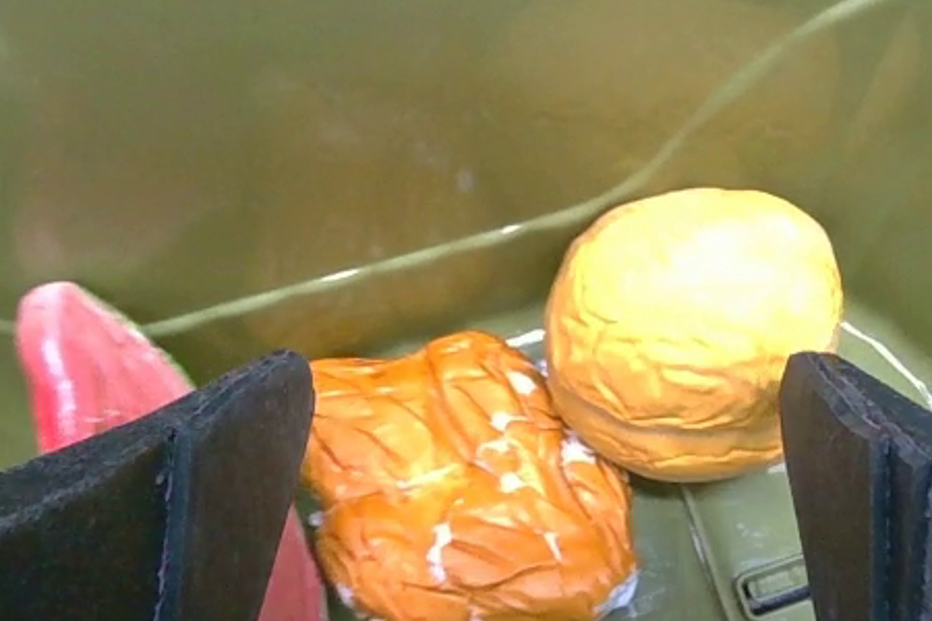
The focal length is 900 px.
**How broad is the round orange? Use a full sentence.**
Width-wise, the round orange comes in at 0.056 m.

